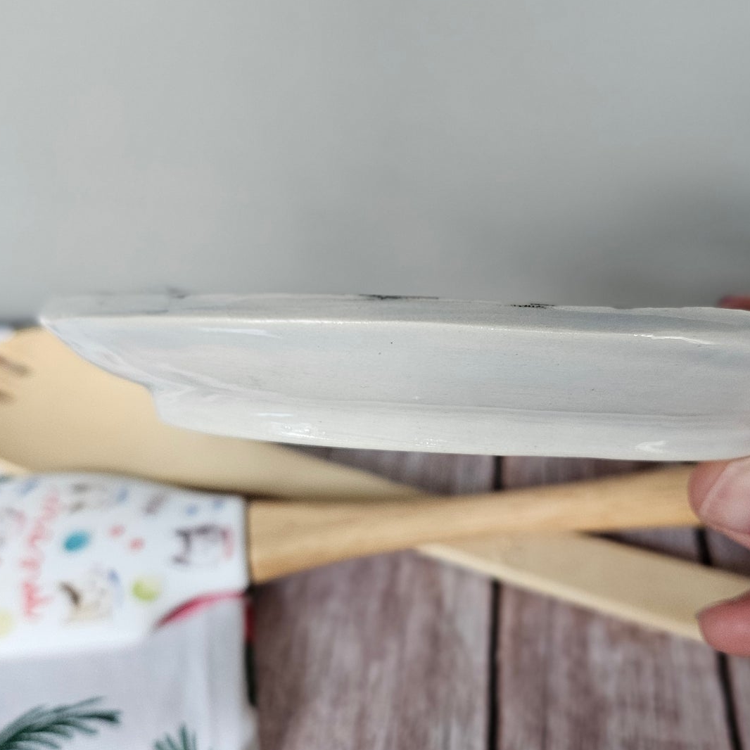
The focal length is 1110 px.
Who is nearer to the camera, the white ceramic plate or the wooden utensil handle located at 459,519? The white ceramic plate is closer.
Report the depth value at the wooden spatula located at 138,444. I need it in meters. The camera is 0.352 meters from the wooden spatula located at 138,444.
